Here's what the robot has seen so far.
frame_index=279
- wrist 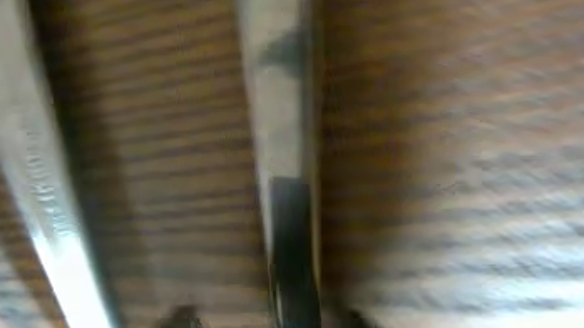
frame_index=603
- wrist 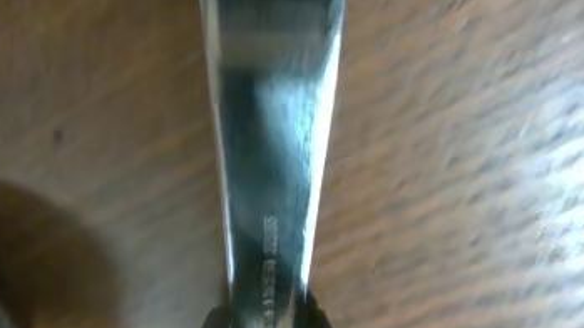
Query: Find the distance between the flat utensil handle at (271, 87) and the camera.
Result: 0.078 metres
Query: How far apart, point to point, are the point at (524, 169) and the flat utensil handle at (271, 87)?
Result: 0.041 metres
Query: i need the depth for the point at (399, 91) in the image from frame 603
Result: 0.080 metres
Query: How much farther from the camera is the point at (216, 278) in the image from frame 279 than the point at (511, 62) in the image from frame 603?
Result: 0.028 metres
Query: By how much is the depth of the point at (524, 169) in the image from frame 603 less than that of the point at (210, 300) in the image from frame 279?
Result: 0.023 metres
